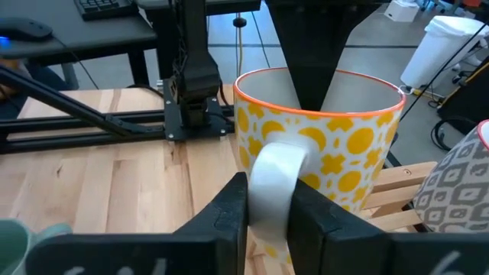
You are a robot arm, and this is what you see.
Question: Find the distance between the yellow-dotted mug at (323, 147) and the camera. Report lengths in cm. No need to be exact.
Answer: approx. 10 cm

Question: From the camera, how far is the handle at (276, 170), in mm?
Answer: approx. 89 mm

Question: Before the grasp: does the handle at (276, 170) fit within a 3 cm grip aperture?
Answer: yes

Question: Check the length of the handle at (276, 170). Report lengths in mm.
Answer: approx. 37 mm

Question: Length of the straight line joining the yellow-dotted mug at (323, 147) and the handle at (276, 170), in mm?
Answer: approx. 27 mm

